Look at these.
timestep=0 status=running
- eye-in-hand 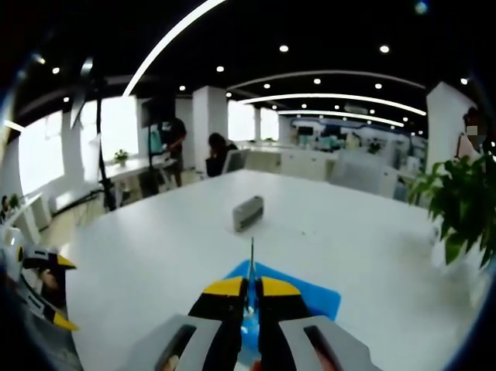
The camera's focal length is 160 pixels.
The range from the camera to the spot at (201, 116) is 3.93 m.
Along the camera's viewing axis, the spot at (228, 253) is 0.36 m out.
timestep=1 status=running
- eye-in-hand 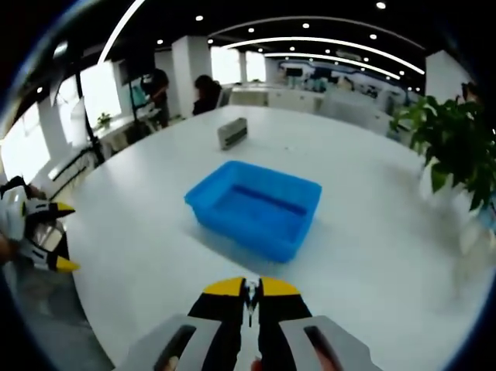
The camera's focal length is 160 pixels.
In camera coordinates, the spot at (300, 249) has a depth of 0.21 m.
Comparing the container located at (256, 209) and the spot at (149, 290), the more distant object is the container located at (256, 209).
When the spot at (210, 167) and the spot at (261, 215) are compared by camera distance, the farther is the spot at (210, 167).
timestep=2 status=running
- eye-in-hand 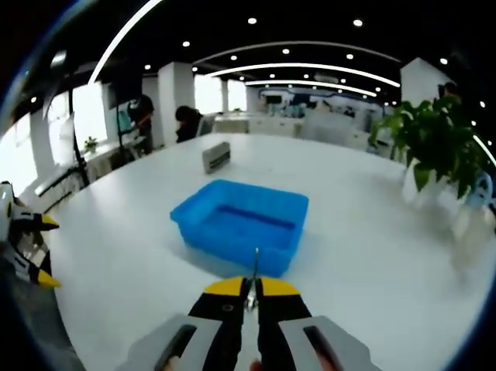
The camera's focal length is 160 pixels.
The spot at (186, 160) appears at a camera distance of 0.59 m.
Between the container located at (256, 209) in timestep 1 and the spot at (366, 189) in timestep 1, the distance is 0.26 m.
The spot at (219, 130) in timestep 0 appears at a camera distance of 4.24 m.
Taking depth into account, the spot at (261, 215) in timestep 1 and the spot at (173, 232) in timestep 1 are 0.14 m apart.
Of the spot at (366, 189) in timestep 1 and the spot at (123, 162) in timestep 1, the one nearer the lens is the spot at (366, 189) in timestep 1.
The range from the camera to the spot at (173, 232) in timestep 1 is 0.24 m.
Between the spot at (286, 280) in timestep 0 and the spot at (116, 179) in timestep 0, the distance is 2.16 m.
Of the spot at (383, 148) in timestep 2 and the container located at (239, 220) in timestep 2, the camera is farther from the spot at (383, 148) in timestep 2.
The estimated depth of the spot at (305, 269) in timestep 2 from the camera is 0.19 m.
